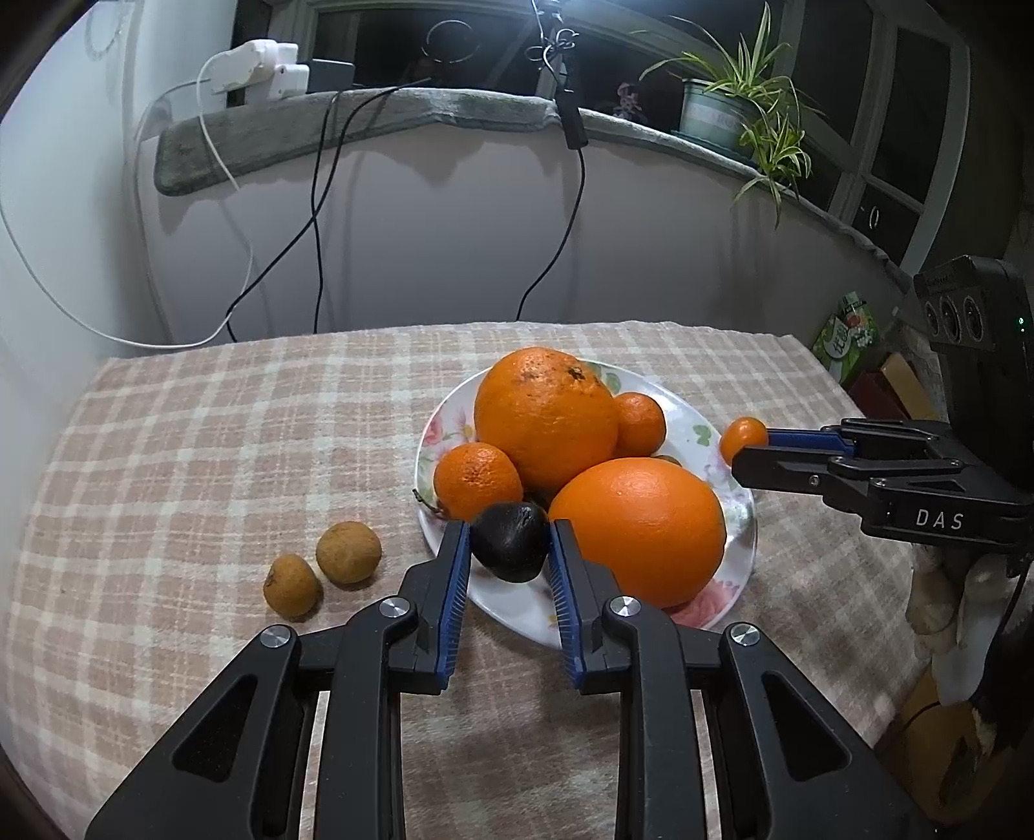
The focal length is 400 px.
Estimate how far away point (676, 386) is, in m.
0.307
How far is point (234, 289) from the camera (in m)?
0.364
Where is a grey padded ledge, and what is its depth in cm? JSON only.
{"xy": [253, 138], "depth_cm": 24.9}
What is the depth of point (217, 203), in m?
0.285
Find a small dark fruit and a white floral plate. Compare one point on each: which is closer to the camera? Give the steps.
Small dark fruit: pixel (508, 532), depth ≈ 11.2 cm
White floral plate: pixel (522, 608), depth ≈ 14.2 cm
Compare the depths: 11.2 < 14.2
Closer: small dark fruit
